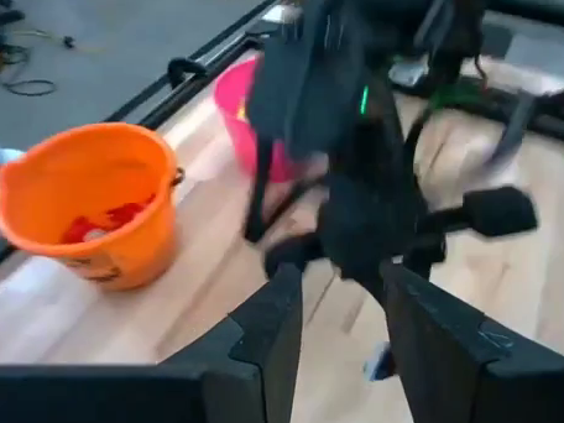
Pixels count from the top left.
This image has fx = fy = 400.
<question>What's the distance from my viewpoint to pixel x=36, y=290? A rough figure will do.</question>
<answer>about 478 mm</answer>
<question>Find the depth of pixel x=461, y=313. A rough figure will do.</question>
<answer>about 73 mm</answer>
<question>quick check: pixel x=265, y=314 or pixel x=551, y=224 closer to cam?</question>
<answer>pixel x=265, y=314</answer>
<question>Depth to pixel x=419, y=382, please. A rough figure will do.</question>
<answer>about 79 mm</answer>
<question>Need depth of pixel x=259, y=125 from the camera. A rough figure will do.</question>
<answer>about 210 mm</answer>
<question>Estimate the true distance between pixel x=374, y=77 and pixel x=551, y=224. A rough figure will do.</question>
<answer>about 413 mm</answer>
